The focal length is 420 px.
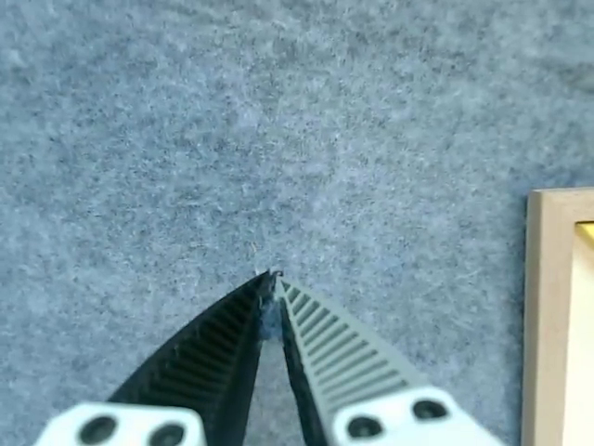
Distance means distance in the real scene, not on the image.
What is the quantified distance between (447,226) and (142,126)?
0.355ft

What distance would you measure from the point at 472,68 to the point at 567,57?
0.029 m

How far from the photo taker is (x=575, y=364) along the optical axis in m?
0.142

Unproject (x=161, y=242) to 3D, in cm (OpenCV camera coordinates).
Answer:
(-4.7, 0.7, 14.9)

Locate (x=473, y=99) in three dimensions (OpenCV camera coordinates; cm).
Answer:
(5.6, -3.9, 13.3)

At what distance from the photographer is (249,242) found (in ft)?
0.478

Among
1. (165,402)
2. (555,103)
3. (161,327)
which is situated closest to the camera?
(165,402)

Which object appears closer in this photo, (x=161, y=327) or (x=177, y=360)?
(x=177, y=360)

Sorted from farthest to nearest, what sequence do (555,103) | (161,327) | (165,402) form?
(161,327)
(555,103)
(165,402)

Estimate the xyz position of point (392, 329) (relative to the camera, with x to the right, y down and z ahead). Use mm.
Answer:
(34, 37, 147)

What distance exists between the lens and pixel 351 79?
135 millimetres

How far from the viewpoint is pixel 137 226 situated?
0.148 m

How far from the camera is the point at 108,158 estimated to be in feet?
0.478

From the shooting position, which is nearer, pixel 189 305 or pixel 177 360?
pixel 177 360

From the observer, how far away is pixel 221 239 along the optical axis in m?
0.146

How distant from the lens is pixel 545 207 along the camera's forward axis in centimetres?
12.8

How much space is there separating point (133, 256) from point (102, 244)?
12 millimetres

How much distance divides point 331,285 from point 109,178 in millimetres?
86

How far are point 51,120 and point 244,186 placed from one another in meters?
0.071

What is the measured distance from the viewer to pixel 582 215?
5.03 inches

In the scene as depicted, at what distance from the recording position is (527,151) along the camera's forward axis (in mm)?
135

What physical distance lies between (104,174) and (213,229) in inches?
1.68
